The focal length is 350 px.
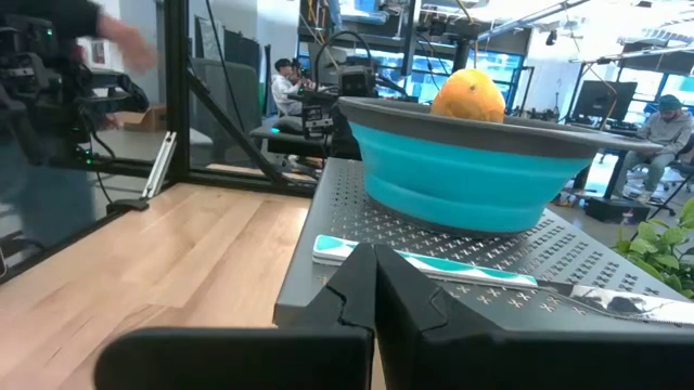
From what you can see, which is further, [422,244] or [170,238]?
[170,238]

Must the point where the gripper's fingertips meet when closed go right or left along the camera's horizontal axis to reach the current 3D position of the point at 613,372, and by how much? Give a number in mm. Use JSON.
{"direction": "right", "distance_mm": 16}

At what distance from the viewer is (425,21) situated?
127.7 centimetres

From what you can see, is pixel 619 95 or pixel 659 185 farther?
pixel 659 185

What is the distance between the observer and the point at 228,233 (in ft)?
1.792

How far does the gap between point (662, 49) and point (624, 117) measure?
1.343 meters

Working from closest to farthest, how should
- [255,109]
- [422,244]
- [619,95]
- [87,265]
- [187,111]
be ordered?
[422,244]
[87,265]
[187,111]
[255,109]
[619,95]

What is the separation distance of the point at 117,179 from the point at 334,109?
20.33 inches

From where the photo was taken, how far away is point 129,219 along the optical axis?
0.549 meters

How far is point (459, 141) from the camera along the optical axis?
0.631ft

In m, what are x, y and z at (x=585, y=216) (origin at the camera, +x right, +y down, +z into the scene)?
(2.749, 0.211, 3.964)

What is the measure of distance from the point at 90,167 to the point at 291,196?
43.7 cm

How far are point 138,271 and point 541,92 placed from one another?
564.0 centimetres

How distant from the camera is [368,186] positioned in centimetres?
27.4

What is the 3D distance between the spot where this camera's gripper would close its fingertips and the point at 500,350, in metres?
0.074

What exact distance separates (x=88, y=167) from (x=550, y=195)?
0.860 metres

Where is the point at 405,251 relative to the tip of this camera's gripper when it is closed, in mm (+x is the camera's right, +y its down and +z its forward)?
(27, 15, 105)

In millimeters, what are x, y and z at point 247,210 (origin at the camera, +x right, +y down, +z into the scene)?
(-176, 24, 643)

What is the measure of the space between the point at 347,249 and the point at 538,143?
0.117 m

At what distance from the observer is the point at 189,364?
0.034 metres

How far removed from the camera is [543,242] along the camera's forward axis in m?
0.253

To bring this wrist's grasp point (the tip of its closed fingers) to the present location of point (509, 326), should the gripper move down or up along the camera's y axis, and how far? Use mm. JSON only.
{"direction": "down", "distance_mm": 39}

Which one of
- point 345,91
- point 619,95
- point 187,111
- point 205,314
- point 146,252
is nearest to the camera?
point 205,314

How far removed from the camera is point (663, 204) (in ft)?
14.254

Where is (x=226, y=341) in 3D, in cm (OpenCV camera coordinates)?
(-1.2, 1.4, 3.4)

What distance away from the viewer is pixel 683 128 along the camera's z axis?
4.211m
